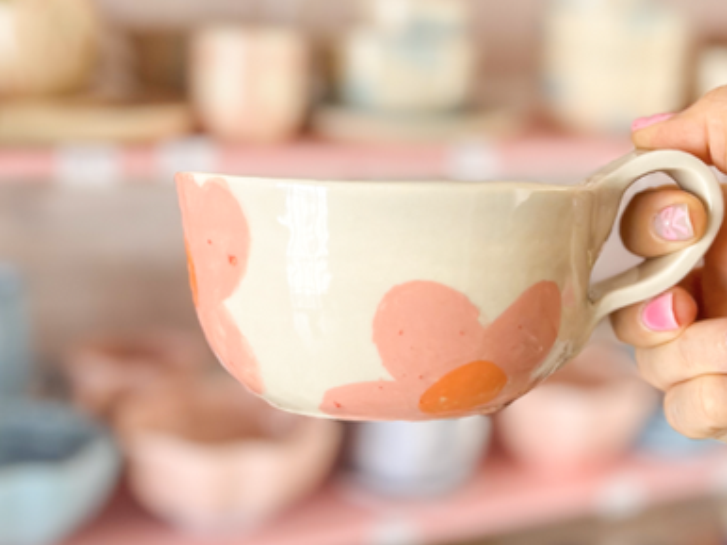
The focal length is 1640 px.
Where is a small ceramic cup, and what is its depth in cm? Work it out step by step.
Pixel: (415, 283)
Edges: (196, 306), (701, 257)
Span in the image = √((701 − 196)² + (306 − 257)²) = 507 px
True span ≈ 14.8 cm
Distance = focal length × true span / span in the image = 1640 × 14.8 / 507 = 47.9 cm
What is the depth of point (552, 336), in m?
0.497
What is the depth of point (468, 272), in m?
0.474
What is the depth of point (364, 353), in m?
0.476
